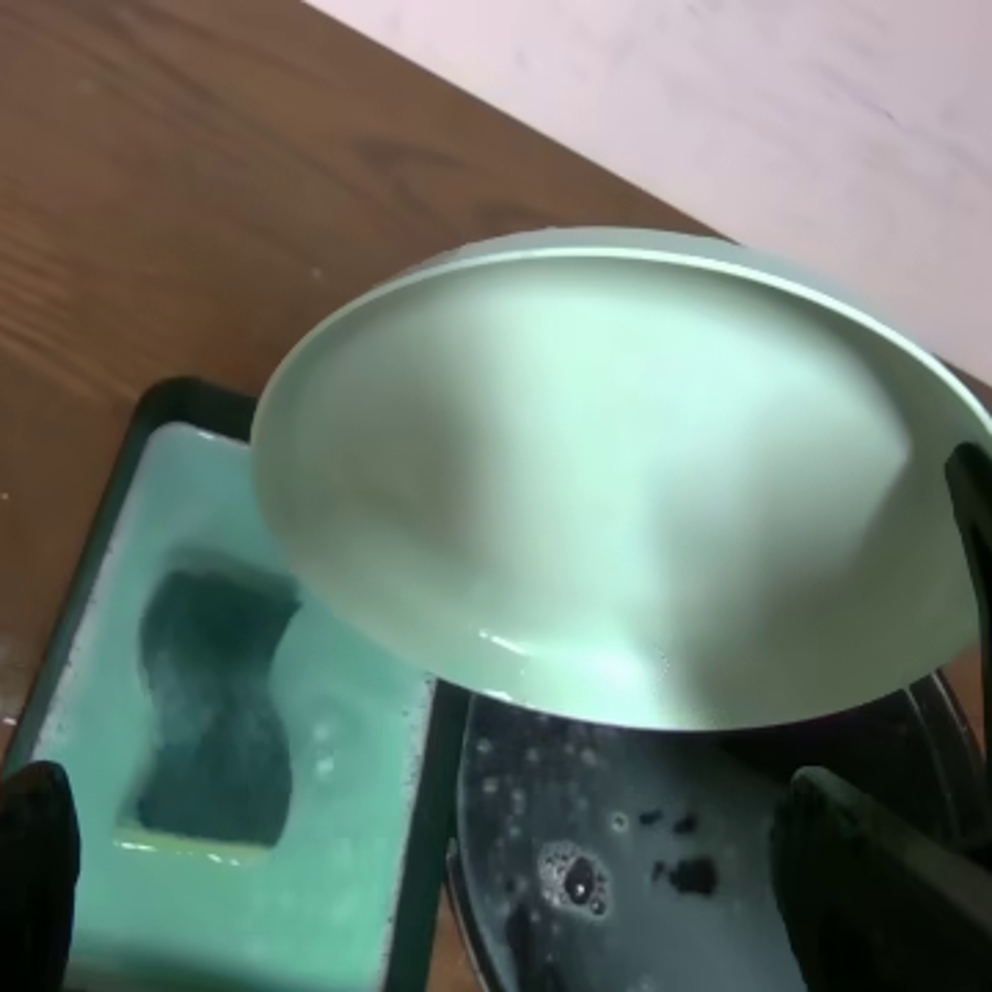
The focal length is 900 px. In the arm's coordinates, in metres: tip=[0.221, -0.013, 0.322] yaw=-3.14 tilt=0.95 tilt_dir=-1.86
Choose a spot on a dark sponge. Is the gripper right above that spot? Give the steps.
Dark sponge: at (219, 704)
Spot straight below the gripper: (134, 886)
Offset right in the picture ≈ 0.026 m
Offset up in the picture ≈ 0.078 m
Picture right, in the arm's axes = (cos(yaw), sin(yaw)) = (cos(-3.14), sin(-3.14)) = (-1.000, -0.002)
Picture up, in the arm's axes = (-sin(yaw), cos(yaw)) = (0.002, -1.000)
Move = offset right · picture right + offset up · picture up = 0.026 · (-1.000, -0.002) + 0.078 · (0.002, -1.000) = (-0.026, -0.078) m
New position = tip + move = (0.221, -0.013) + (-0.026, -0.078) = (0.195, -0.091) m
Distance to move = √((-0.026)² + (-0.078)²) = 0.082 m
Lined up (within 0.02 m)? 0.082 ≥ 0.02, so no
